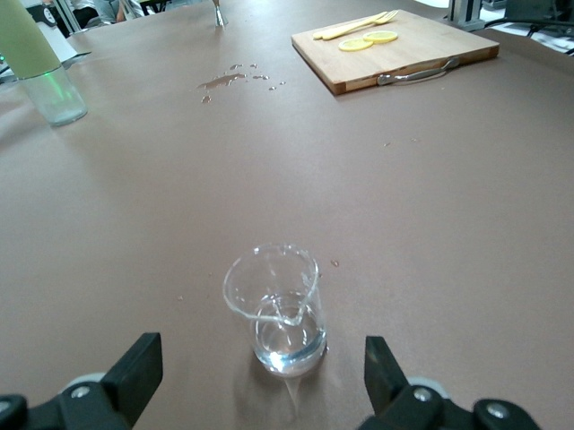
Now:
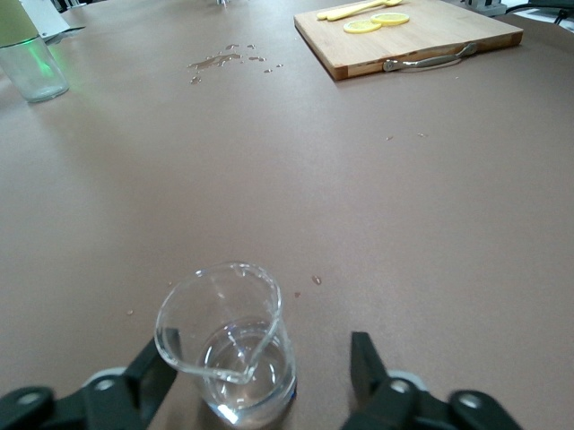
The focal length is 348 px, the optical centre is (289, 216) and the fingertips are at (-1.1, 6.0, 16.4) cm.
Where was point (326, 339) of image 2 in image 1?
[347, 307]
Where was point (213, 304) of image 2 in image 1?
[263, 276]
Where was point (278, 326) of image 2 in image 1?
[315, 288]
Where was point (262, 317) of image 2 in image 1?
[299, 287]
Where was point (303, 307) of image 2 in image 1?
[325, 284]
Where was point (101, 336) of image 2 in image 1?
[159, 318]
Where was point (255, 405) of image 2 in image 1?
[295, 354]
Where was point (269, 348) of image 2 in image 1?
[302, 314]
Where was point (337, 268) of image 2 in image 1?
[351, 253]
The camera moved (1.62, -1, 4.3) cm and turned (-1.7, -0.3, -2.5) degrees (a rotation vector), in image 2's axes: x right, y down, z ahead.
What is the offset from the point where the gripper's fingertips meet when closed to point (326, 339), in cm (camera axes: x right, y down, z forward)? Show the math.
Same point in image 1: (347, 307)
Lens distortion: small
With the camera's turn undone = (347, 307) rotated by (1.7, 0.3, 2.5) degrees = (345, 299)
Parallax in y = 299 - 339 = -40 px
Pixels from centre = 299 - 216 = 83 px
Depth = (focal length × move down - pixels from centre × move ahead) / parallax = (348 × (-1) - 83 × 4.3) / (-40) = (-348 - 356.9) / (-40) = -704.9 / (-40) = 17.6 cm
Right of the camera = (x - centre x) × depth / focal length = (326 - 289) × 17.6 / 348 = 1.9 cm
Down from the camera = (y - centre y) × depth / focal length = (339 - 216) × 17.6 / 348 = 6.2 cm
From the fingertips = (right, down, depth) - fingertips = (1.9, 6.2, 17.6) - (-1.1, 6.0, 16.4) = (3.0, 0.2, 1.2) cm
Would closing now pinch that exact spot? maybe
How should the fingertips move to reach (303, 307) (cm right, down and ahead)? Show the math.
Same point in image 1: (325, 284)
Lens distortion: small
With the camera's turn undone = (325, 284) rotated by (1.7, 0.3, 2.5) degrees = (324, 275)
Parallax in y = 275 - 307 = -32 px
Pixels from centre = 275 - 216 = 59 px
Depth = (focal length × move down - pixels from centre × move ahead) / parallax = (348 × (-1) - 59 × 4.3) / (-32) = (-348 - 253.7) / (-32) = -601.7 / (-32) = 18.8 cm
Right of the camera = (x - centre x) × depth / focal length = (303 - 289) × 18.8 / 348 = 0.8 cm
Down from the camera = (y - centre y) × depth / focal length = (307 - 216) × 18.8 / 348 = 4.9 cm
From the fingertips = (right, down, depth) - fingertips = (0.8, 4.9, 18.8) - (-1.1, 6.0, 16.4) = (1.9, -1.1, 2.4) cm
Would closing now pinch that exact spot? no
